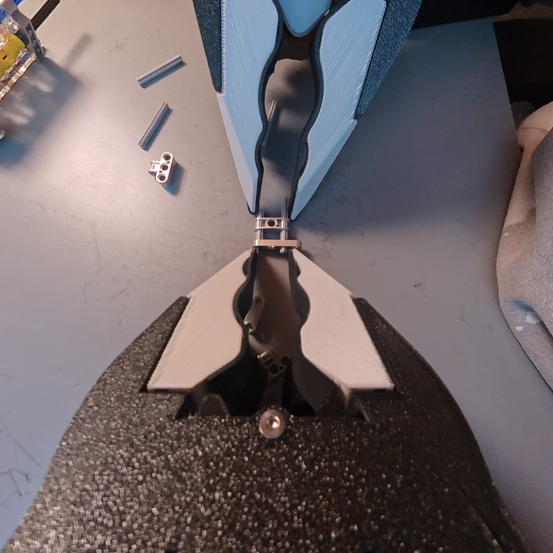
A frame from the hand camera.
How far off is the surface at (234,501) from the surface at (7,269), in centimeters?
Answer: about 20.1 centimeters
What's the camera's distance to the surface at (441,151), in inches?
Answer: about 7.0 inches
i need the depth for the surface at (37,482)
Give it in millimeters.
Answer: about 125 millimeters
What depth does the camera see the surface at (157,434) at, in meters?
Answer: about 0.050 meters
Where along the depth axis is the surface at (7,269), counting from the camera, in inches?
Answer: about 5.8 inches
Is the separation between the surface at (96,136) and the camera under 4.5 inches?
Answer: no
